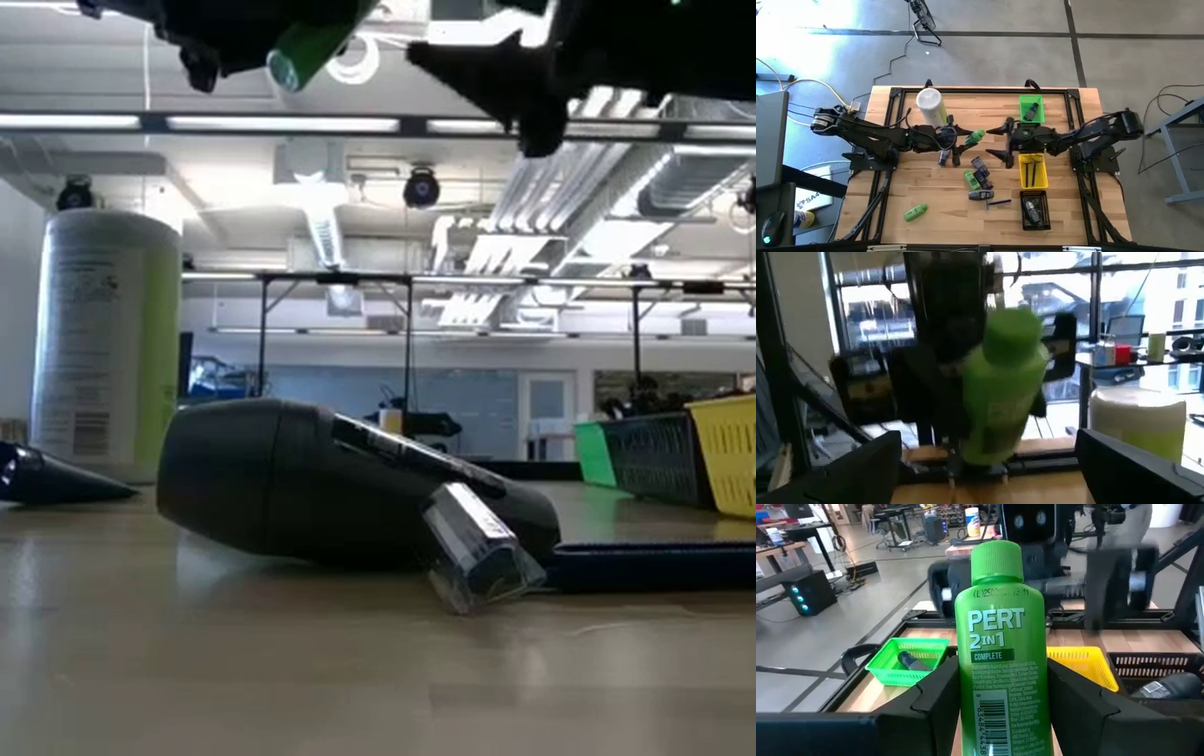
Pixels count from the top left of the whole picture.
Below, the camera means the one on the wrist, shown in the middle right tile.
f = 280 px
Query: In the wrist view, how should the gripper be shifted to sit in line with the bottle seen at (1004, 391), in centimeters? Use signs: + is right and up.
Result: [+0.5, +1.5]
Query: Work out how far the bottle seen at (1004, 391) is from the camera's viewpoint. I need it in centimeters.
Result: 11.6
